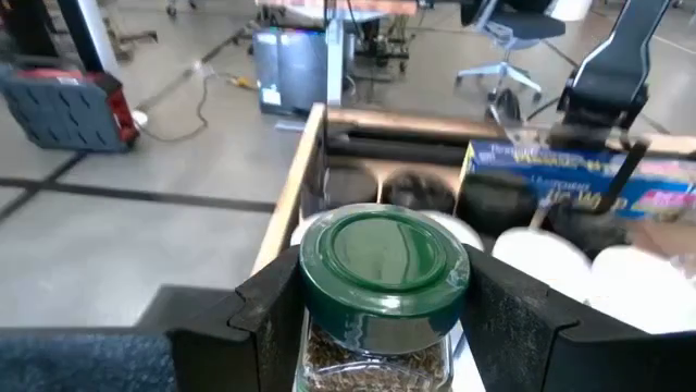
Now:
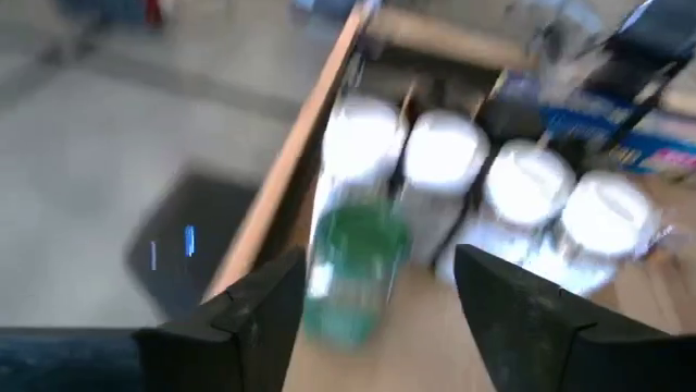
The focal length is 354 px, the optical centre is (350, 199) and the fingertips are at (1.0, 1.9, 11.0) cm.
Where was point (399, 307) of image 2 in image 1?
out of view
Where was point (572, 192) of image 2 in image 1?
[587, 276]
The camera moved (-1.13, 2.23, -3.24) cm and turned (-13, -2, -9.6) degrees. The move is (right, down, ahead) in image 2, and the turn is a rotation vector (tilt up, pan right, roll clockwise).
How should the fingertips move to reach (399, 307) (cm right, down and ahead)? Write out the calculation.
Match in image 1: out of view, so can't triangulate
Depth by eye ~ 25.0 cm
Right of the camera = (x - centre x) * depth / focal length = (399 - 350) * 25.0 / 354 = 3.5 cm
Down from the camera = (y - centre y) * depth / focal length = (307 - 199) * 25.0 / 354 = 7.6 cm
Offset = (right, down, depth) - fingertips = (3.5, 7.6, 25.0) - (1.0, 1.9, 11.0) = (2.5, 5.7, 14.0) cm
Between the fingers? no
